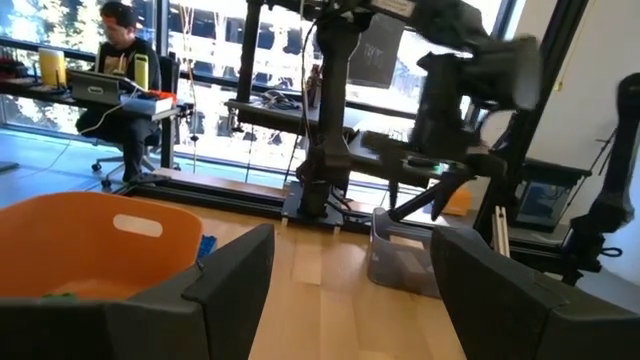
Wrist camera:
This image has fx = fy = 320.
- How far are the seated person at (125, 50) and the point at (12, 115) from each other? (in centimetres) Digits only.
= 199
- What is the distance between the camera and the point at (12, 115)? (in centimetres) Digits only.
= 302
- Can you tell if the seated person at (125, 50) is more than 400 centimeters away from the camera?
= no
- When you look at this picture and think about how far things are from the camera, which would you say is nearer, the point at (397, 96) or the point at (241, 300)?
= point at (241, 300)
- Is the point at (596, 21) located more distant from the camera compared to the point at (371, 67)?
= yes
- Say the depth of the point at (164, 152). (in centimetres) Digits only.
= 204
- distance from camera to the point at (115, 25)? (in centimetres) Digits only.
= 189
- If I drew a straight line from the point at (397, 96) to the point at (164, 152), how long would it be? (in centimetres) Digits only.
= 222
